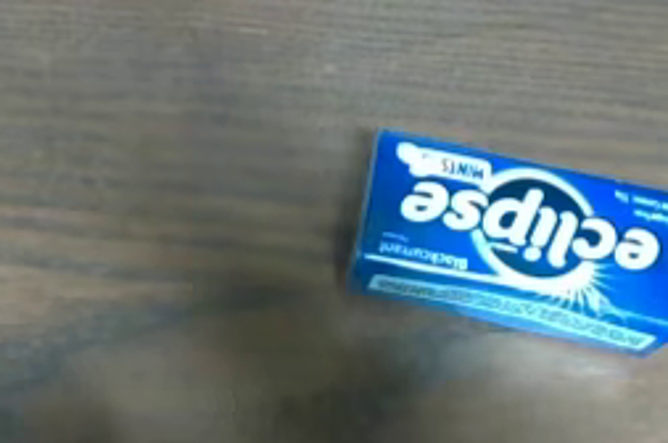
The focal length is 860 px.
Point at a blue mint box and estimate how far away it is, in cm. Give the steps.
Position in the image: (526, 246)
Opposite edges: (507, 326), (542, 166)
Span in pixels = √((542 − 507)² + (326 − 166)²) = 164 px
Actual span ≈ 3.9 cm
Depth = focal length × actual span ÷ span in pixels = 860 × 3.9 ÷ 164 = 20.5 cm
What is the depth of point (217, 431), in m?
0.198
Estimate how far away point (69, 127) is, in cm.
22.7
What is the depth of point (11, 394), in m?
0.198
